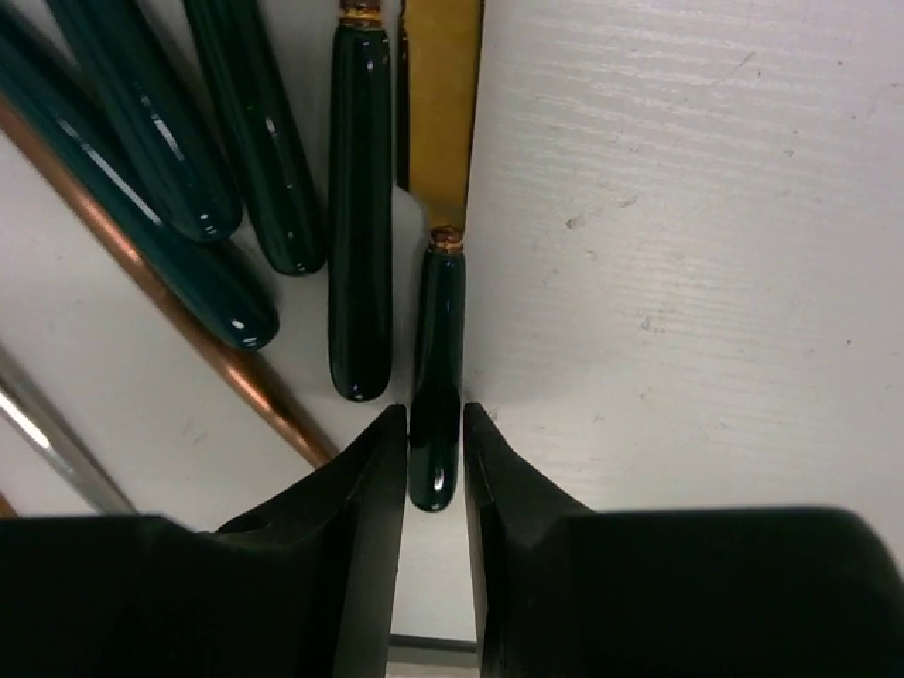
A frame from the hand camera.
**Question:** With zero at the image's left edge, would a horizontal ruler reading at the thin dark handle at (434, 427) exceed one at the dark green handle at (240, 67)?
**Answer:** yes

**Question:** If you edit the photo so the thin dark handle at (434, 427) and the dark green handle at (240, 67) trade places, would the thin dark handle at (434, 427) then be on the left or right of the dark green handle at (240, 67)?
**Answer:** left

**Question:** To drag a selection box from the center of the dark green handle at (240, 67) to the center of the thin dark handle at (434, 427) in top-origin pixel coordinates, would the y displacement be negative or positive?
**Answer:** positive

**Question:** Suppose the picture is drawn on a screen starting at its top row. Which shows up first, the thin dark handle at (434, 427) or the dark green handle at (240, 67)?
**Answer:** the dark green handle

